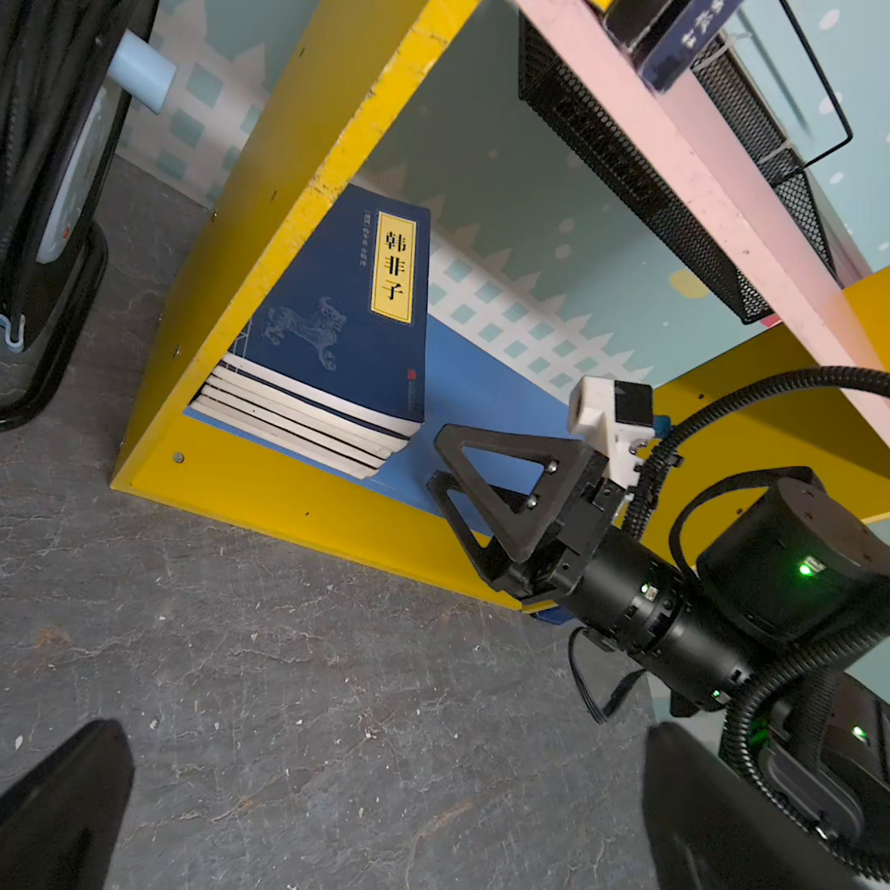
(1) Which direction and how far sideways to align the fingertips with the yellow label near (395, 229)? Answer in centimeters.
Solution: Right by 1.3 centimeters
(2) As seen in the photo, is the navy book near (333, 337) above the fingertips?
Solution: Yes
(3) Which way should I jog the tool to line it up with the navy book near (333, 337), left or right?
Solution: Left
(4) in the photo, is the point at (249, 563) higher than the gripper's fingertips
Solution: Yes
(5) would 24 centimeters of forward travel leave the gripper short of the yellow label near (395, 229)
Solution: Yes
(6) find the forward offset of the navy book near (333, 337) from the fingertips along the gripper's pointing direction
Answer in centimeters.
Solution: Around 26.9 centimeters
